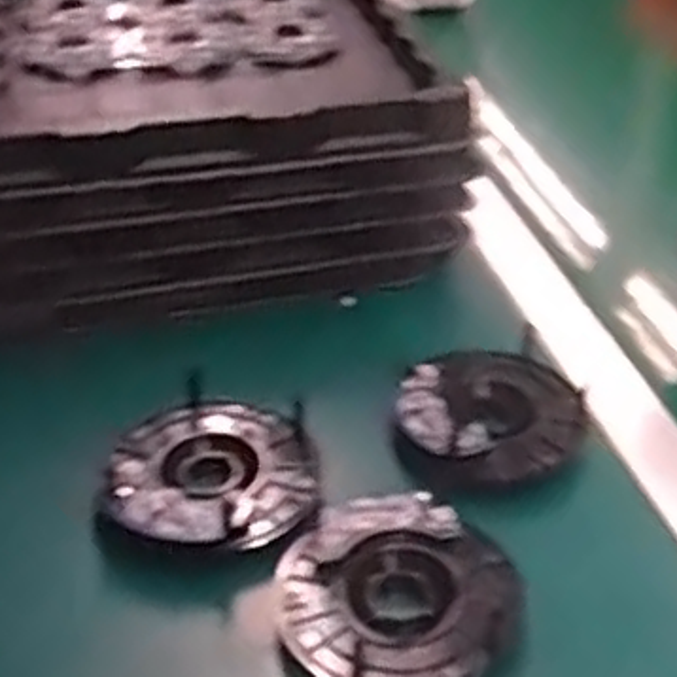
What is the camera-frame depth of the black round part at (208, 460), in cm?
54.3
